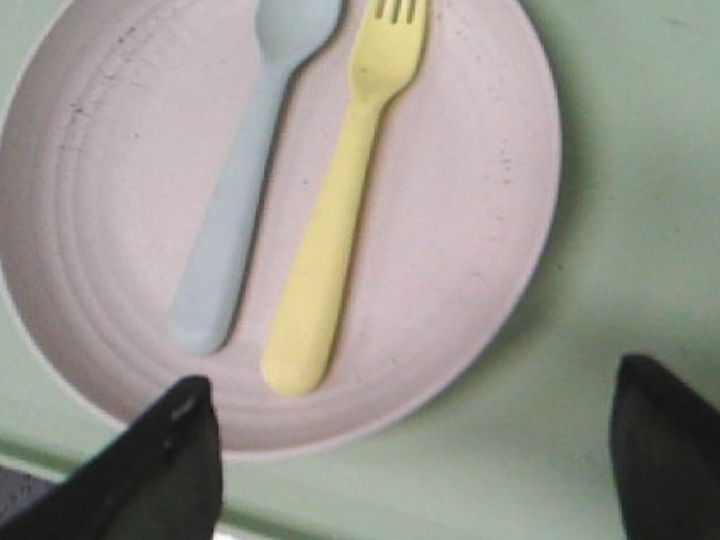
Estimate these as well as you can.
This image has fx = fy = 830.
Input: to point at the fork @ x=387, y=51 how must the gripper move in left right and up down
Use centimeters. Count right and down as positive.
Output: -1.2, -1.4
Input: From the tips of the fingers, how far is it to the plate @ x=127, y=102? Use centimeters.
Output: 24.9
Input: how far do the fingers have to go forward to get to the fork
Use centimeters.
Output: 21.2
